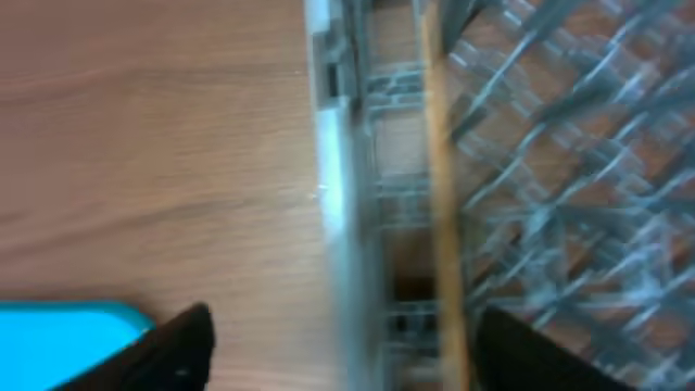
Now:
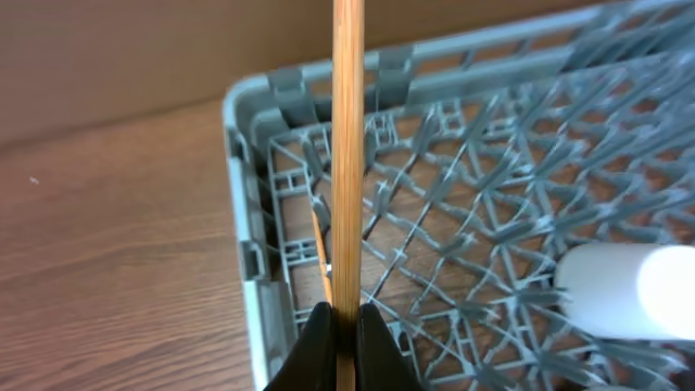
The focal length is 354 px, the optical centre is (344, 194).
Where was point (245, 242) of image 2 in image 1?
[323, 36]
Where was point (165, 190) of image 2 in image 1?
out of view
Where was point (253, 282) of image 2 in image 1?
[331, 113]
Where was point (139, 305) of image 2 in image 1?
[157, 151]
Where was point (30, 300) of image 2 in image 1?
[23, 130]
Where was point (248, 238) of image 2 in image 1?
[326, 26]
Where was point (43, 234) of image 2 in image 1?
[26, 41]
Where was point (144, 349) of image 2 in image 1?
[166, 209]
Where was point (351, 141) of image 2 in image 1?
moved
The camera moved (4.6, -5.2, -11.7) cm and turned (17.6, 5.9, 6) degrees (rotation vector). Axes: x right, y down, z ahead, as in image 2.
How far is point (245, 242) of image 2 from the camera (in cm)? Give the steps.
Same point in image 1: (323, 36)
Lens distortion: small
Corrected for the turn = (323, 36) rotated by (-17.6, -5.9, -6) degrees = (279, 157)
Shift in y = 157 - 242 = -85 px
Pixels from centre = 157 - 194 = -37 px
Depth = (focal length × move down - pixels from centre × move ahead) / shift = (354 × (-5.2) - (-37) × (-11.7)) / (-85) = (-1840.8 - 432.9) / (-85) = -2273.7 / (-85) = 26.7 cm
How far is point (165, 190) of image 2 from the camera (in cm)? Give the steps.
Same point in image 1: out of view, so can't triangulate
Depth ≈ 38.9 cm
